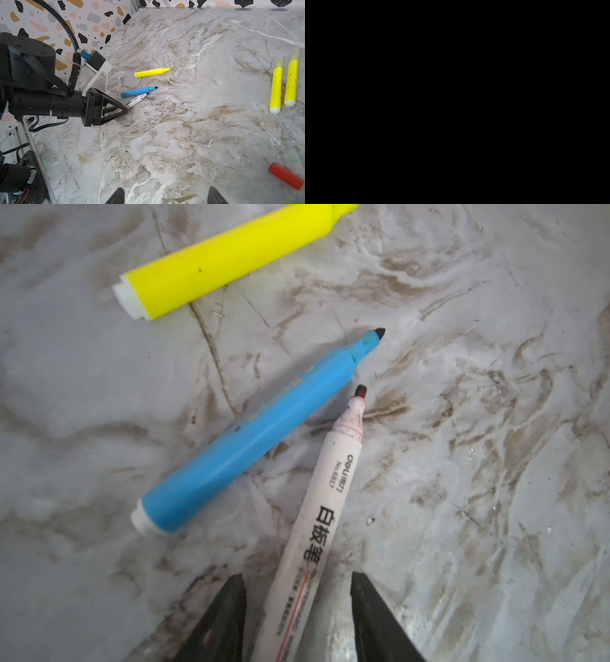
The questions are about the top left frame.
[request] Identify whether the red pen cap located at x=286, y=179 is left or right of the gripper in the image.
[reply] right
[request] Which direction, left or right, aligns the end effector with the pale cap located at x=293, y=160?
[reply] right
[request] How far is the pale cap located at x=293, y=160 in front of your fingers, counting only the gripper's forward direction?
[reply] roughly 8.8 centimetres
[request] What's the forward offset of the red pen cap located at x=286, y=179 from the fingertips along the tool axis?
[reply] roughly 7.1 centimetres
